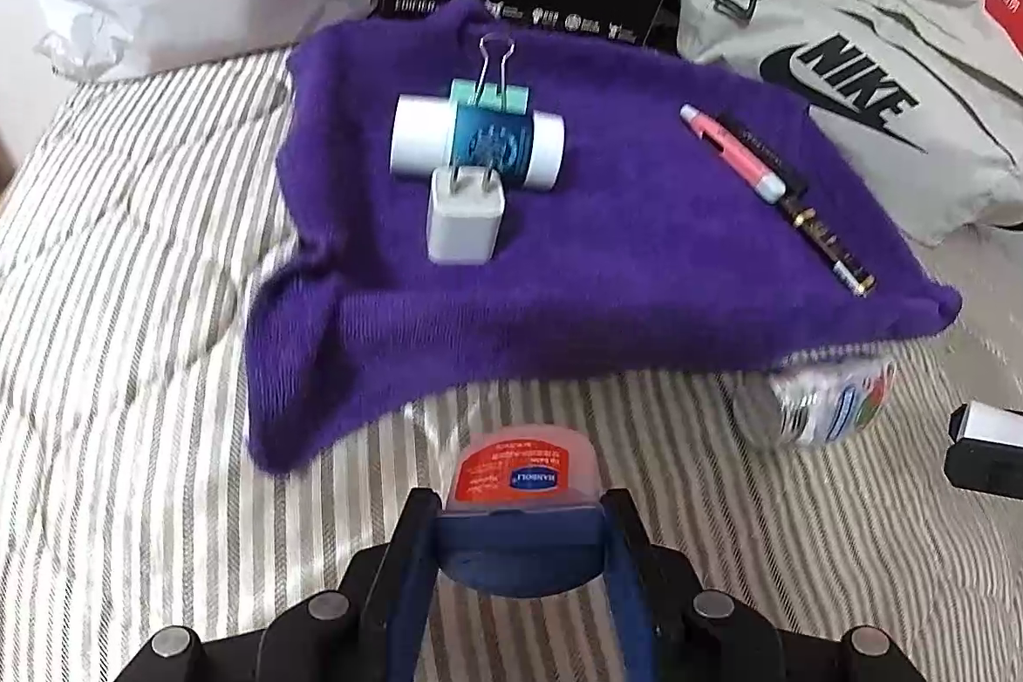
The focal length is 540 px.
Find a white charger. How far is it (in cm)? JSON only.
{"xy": [465, 197], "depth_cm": 19.6}
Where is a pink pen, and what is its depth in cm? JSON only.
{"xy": [755, 173], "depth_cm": 29.2}
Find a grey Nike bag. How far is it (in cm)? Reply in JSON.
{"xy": [916, 83], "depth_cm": 27.4}
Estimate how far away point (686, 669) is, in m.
0.07
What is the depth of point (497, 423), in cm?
18.7
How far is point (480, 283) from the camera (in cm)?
21.1
